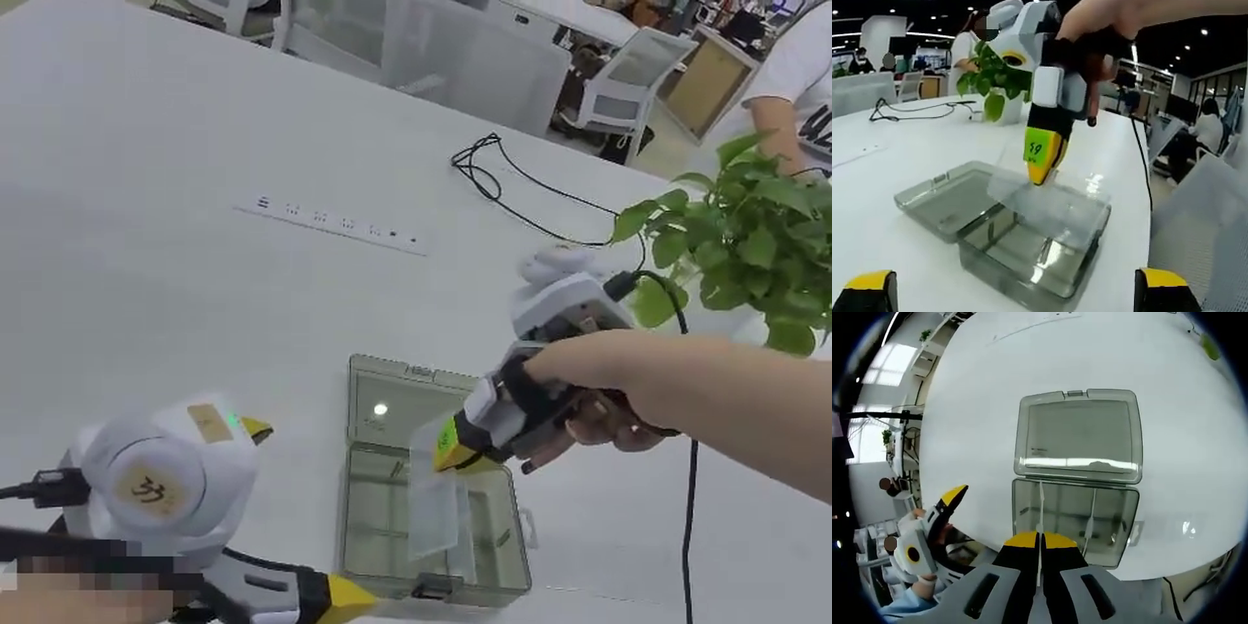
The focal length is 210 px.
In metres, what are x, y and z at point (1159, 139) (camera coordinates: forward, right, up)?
(1.396, 0.885, 0.146)

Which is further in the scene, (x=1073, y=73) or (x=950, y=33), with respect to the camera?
(x=950, y=33)

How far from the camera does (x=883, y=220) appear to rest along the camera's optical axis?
21.1cm

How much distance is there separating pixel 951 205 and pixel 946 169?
0.155 m

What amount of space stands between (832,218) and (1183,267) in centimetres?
48.9

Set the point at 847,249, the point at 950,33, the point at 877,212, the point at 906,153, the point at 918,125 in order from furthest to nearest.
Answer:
the point at 950,33
the point at 918,125
the point at 906,153
the point at 877,212
the point at 847,249

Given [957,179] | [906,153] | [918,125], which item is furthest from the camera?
[918,125]

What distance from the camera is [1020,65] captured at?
224 mm

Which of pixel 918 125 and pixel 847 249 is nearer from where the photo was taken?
pixel 847 249

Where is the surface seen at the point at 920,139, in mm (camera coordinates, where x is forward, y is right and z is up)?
(497, -311, 52)

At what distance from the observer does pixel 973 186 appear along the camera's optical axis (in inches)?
11.45

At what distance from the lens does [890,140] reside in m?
0.457

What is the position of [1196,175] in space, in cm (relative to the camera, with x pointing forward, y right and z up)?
(29.7, 27.3, -2.3)

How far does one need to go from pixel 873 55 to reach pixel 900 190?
18.293 ft

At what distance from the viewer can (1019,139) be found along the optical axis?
0.602 metres

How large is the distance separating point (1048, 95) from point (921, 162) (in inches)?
13.10

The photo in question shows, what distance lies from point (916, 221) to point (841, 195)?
18.3cm

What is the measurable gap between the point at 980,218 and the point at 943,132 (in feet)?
1.478

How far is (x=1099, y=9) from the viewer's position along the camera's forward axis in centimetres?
15.3

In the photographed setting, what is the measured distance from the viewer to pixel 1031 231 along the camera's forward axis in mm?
258

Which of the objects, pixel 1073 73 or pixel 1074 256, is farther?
pixel 1074 256

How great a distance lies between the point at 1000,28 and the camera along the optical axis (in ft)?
0.634

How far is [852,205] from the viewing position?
216 millimetres
